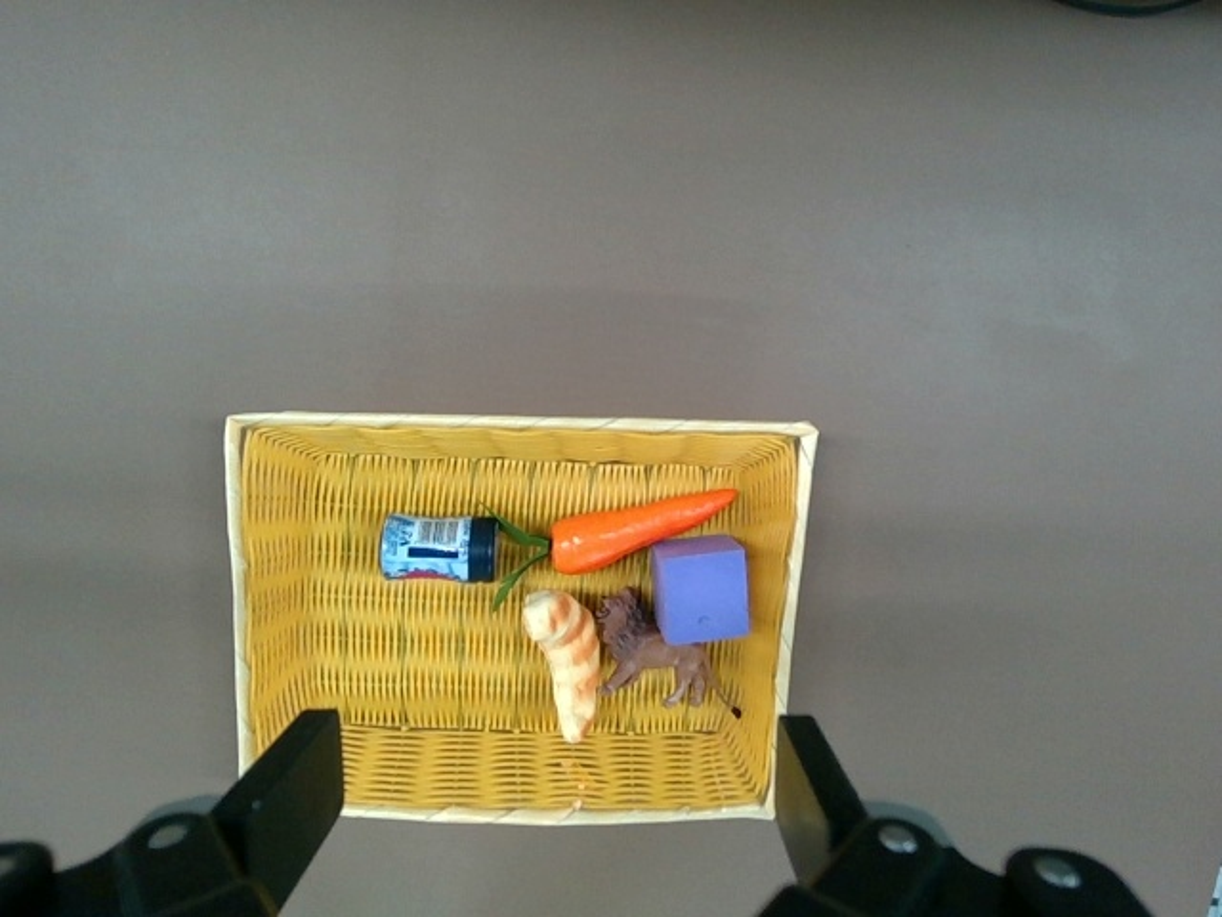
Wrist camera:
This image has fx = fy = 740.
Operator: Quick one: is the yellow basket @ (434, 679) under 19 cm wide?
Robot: No.
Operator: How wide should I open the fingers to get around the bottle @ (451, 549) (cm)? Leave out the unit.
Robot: 4.1
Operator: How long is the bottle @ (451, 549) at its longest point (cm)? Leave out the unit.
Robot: 7.8
